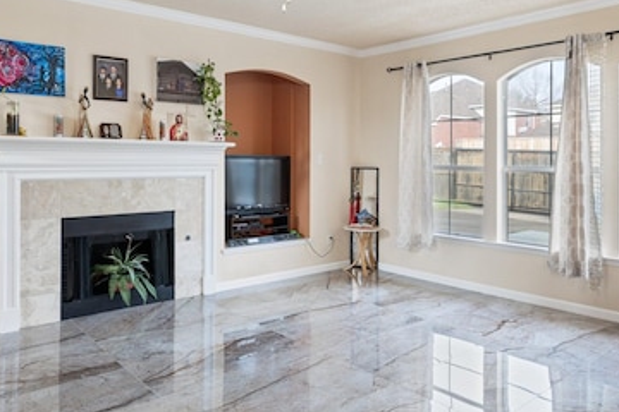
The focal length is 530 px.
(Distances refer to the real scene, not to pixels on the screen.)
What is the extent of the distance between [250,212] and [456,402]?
3422 mm

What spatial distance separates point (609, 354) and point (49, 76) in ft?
15.4

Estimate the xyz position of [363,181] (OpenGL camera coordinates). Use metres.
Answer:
(0.65, 0.32, -6.67)

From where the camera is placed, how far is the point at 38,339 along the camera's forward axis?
3.90m

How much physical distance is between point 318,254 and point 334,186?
0.86 metres

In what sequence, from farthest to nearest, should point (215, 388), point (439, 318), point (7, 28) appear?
point (439, 318)
point (7, 28)
point (215, 388)

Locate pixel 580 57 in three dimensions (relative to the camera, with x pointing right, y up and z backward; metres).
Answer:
(2.28, 1.26, -4.63)

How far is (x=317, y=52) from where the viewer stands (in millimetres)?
6185

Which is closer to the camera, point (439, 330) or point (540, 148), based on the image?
point (439, 330)

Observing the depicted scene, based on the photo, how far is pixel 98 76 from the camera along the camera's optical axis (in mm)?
4433

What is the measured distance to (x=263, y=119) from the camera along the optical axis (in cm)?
671

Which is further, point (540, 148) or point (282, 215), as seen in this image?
point (282, 215)

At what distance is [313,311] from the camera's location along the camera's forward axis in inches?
189

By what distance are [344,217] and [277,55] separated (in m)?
2.16

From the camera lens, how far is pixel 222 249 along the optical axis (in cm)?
545

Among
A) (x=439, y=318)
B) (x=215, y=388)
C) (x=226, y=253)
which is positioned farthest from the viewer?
(x=226, y=253)

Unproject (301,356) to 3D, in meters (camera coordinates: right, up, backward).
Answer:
(-0.06, -1.04, -3.72)

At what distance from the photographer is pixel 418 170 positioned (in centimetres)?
588

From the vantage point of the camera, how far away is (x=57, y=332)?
4.06 m

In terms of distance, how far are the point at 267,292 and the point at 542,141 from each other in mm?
3030

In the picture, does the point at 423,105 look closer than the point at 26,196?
No

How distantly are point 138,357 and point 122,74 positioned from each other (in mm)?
2466

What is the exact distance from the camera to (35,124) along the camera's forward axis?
4115mm
